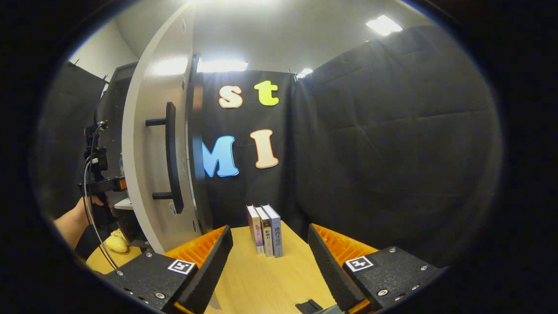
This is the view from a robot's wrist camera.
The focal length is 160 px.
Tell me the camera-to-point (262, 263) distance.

Approx. 0.436 metres

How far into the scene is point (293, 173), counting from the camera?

Approx. 1.061 metres

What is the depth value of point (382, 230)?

Approx. 0.498 metres

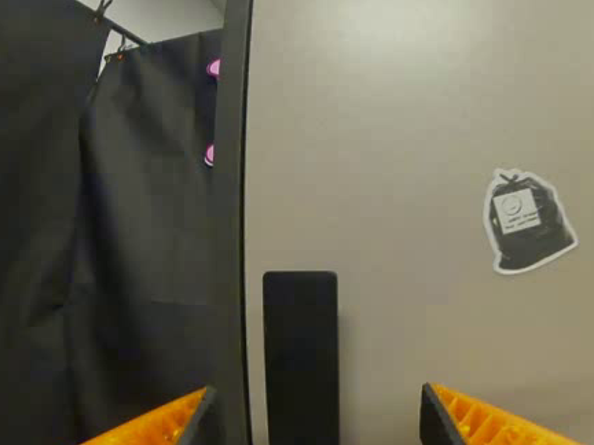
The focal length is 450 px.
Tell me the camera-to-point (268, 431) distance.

Approx. 0.189 metres

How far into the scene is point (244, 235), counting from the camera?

Approx. 0.230 metres

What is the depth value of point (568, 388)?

Approx. 0.177 metres

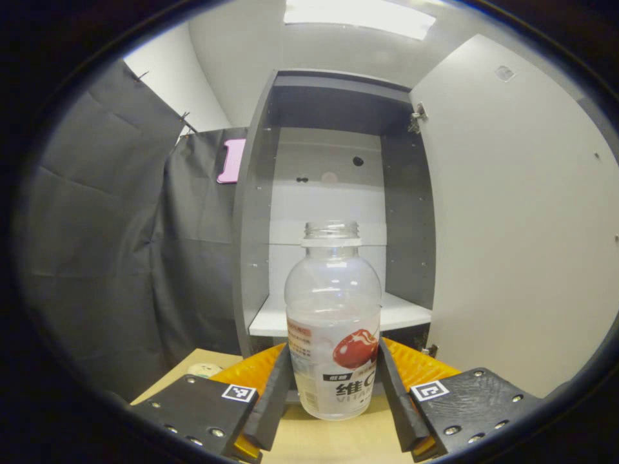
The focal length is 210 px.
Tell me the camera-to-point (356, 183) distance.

Approx. 0.658 metres

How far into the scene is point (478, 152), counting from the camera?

Approx. 0.224 metres

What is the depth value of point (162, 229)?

Approx. 0.912 metres

